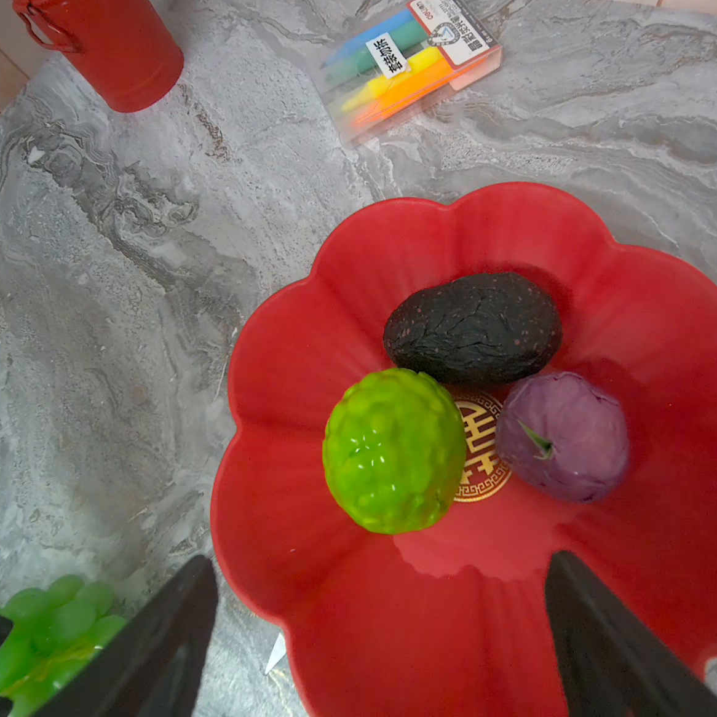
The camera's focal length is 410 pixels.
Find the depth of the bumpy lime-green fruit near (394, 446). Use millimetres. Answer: around 175 mm
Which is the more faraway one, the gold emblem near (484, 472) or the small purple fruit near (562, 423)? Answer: the gold emblem
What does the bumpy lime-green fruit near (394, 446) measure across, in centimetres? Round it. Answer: around 7 cm
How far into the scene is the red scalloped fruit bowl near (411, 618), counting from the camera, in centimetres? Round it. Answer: around 20 cm
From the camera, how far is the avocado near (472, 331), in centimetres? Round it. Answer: around 20 cm
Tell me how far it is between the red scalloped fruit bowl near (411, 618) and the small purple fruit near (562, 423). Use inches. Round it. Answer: around 4 in
